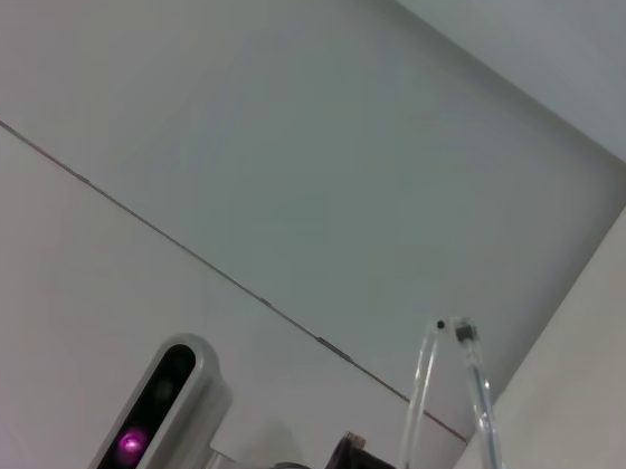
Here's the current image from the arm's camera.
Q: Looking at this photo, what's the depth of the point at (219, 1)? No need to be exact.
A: 29 inches
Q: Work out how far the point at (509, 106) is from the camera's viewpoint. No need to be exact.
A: 30 inches
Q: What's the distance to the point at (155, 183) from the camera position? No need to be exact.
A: 29 inches
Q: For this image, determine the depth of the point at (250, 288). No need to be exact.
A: 30 inches
